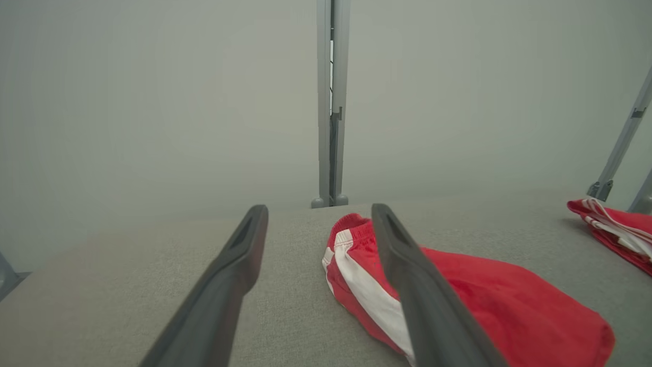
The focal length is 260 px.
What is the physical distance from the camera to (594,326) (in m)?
0.204

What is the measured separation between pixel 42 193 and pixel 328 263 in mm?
834

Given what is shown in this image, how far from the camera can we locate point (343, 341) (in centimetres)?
23.9

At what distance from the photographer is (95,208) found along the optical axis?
0.692m

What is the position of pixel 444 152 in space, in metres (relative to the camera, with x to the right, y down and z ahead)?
(0.362, -0.094, 0.799)

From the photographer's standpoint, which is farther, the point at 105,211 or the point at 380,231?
the point at 105,211

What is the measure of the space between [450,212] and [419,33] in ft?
1.504

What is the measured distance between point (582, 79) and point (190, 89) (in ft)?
3.598

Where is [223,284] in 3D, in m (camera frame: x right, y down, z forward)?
(-0.028, 0.027, 0.069)

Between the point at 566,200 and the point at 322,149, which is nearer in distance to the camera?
the point at 566,200

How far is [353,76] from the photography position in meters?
0.670

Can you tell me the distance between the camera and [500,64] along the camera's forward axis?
70.6 centimetres

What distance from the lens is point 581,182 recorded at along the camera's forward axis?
3.031ft

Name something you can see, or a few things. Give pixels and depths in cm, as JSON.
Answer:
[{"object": "garment", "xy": [489, 304], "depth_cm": 22.3}]

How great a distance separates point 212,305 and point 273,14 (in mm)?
658

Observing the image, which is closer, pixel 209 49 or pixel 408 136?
pixel 209 49

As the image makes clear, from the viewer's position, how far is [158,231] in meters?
0.435

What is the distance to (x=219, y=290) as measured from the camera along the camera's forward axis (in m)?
0.067
